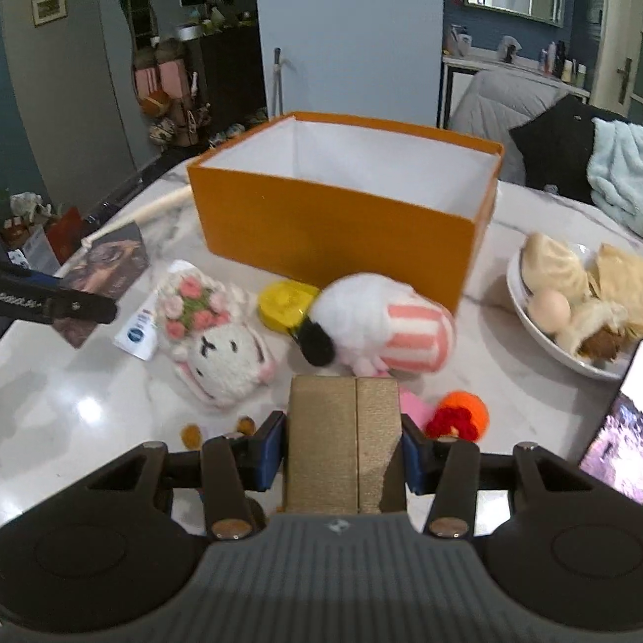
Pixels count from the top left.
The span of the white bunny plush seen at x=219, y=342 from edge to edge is 6.3 cm.
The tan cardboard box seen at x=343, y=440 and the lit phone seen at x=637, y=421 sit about 24.7 cm from each other.
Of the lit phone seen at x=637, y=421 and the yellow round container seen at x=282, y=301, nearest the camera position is the lit phone.
